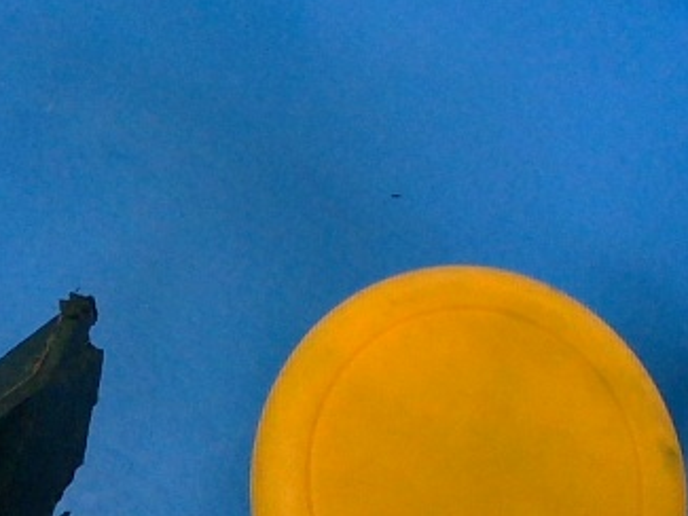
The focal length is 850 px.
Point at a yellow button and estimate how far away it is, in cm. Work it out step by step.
Position in the image: (466, 451)
Edges: (252, 452), (682, 452)
Size in the image = 682 - 252 = 430 px
True size ~ 3.9 cm
Depth = focal length * true size / size in the image = 850 * 3.9 / 430 = 7.7 cm
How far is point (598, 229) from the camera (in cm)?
16.4
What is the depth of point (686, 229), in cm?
16.5
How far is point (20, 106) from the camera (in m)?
0.174
